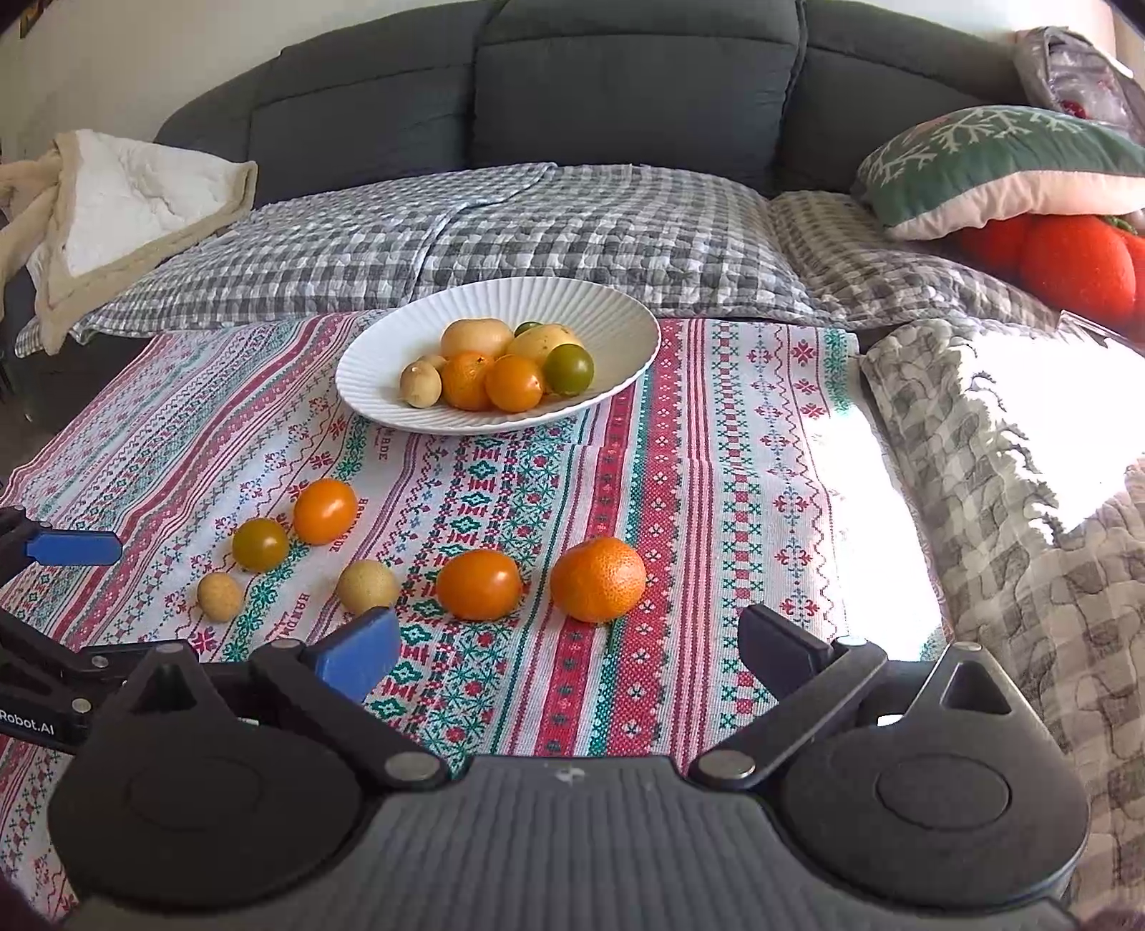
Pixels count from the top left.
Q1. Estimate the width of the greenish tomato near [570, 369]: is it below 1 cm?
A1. No.

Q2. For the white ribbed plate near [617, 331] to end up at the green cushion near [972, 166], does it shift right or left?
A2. right

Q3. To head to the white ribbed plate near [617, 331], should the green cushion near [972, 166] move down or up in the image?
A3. down

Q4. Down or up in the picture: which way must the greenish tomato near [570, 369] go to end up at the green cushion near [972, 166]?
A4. up

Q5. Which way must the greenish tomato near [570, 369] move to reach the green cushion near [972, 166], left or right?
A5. right

